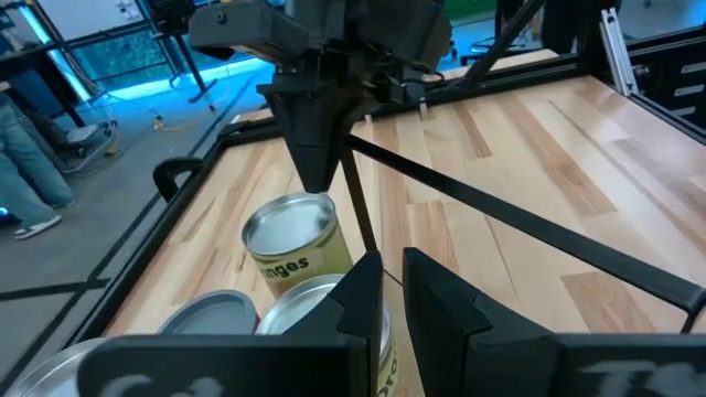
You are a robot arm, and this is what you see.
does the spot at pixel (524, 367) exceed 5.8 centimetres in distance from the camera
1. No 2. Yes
1.
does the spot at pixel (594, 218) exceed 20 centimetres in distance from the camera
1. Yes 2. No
1.
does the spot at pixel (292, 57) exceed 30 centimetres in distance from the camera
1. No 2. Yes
1.
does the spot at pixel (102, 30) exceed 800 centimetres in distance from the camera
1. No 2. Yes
1.
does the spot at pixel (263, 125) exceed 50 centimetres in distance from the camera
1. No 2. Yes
2.
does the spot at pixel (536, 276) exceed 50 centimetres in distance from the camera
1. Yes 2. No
2.
